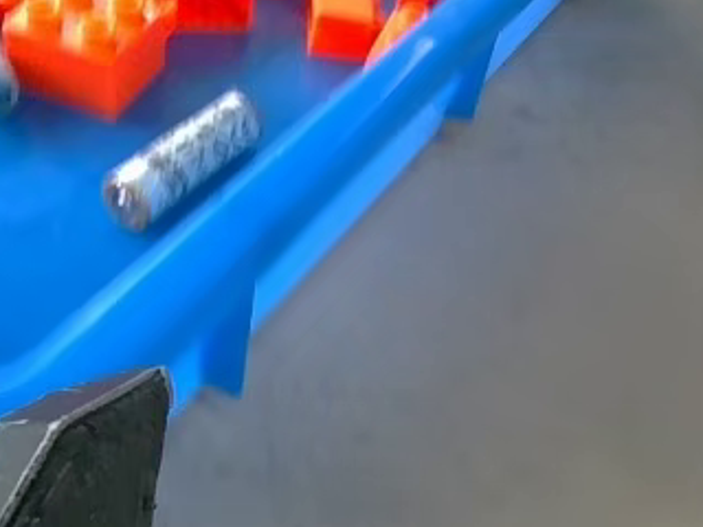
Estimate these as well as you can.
distance from camera to the spot at x=148, y=214 in inches? Tell me briefly.
Close to 7.9 inches.

distance from camera to the spot at x=40, y=405 in inches? Tell me briefly.
Close to 3.3 inches.

distance from camera to the spot at x=174, y=148 in inches? Tell me briefly.
Close to 8.1 inches.

